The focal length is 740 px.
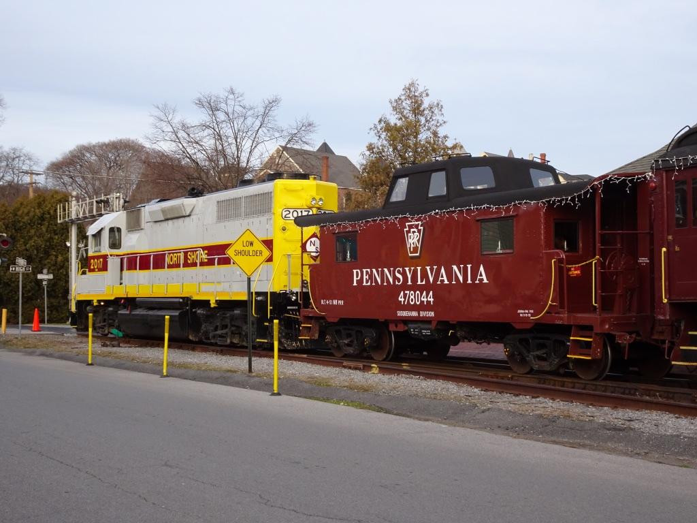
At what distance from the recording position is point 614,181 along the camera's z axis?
11602mm

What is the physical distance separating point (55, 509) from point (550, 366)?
9.14m

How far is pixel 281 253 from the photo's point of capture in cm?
1814

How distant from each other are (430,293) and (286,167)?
30.7 m

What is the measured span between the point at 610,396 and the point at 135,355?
12127mm

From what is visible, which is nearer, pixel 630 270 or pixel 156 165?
pixel 630 270

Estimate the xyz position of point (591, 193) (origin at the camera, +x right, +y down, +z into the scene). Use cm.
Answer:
(391, -110, 1182)

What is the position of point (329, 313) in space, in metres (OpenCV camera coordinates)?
(-0.42, 1.17, 16.58)

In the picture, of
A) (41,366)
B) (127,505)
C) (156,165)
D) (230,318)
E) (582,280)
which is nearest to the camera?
(127,505)

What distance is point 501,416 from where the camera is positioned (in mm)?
9664

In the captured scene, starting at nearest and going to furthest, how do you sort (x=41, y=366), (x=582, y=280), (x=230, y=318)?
(x=582, y=280), (x=41, y=366), (x=230, y=318)

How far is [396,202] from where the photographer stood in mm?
15414

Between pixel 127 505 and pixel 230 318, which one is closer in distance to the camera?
pixel 127 505

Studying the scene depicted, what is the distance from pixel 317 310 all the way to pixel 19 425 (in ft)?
28.3

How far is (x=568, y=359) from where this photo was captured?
41.5 feet

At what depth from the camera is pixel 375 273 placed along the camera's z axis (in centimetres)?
1543

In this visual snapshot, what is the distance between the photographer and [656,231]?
11.1 meters

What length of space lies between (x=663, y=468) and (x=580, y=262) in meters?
5.76

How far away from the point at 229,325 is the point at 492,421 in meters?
11.1

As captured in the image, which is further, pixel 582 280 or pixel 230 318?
pixel 230 318

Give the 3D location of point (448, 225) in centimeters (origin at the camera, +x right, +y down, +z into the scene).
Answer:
(188, -69, 1388)

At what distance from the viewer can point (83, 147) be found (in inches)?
2936

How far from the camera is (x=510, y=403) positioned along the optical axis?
1068 centimetres
